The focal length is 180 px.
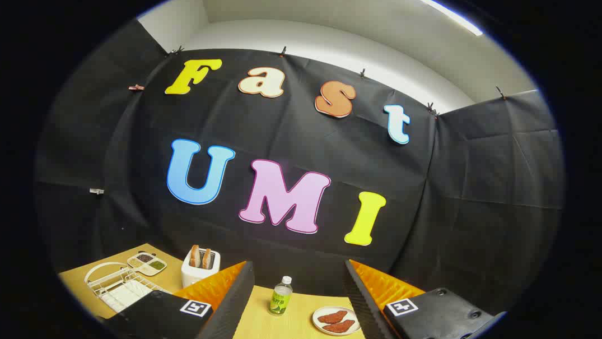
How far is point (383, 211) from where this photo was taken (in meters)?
0.834

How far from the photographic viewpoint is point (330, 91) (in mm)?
858

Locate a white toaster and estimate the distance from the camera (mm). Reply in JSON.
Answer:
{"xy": [200, 265], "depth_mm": 452}

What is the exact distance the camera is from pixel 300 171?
0.786 metres

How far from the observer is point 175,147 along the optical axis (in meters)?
0.705

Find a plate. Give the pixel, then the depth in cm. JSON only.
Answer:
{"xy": [336, 320], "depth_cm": 41.8}

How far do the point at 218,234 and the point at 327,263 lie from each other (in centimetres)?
53.4

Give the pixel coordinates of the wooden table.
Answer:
[258,333]

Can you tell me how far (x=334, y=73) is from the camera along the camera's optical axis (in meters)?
0.881

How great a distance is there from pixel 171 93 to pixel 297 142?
2.563ft

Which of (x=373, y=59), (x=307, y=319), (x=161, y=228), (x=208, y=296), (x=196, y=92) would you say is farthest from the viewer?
(x=373, y=59)

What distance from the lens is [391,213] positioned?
0.841 metres

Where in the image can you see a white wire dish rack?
(119,287)

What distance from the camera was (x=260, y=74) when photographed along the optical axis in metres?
0.819

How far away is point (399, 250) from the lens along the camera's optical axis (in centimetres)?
83.0

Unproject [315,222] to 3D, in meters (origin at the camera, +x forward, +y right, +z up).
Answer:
(0.772, 0.064, -0.267)

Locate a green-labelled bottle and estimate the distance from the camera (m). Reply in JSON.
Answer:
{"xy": [280, 297], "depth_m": 0.425}

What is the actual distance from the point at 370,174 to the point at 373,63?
89.2 centimetres

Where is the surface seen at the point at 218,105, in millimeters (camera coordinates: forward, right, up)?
(760, -387, 357)

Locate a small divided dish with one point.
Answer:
[147, 263]

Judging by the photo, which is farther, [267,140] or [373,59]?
[373,59]

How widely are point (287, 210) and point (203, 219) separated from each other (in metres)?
0.378
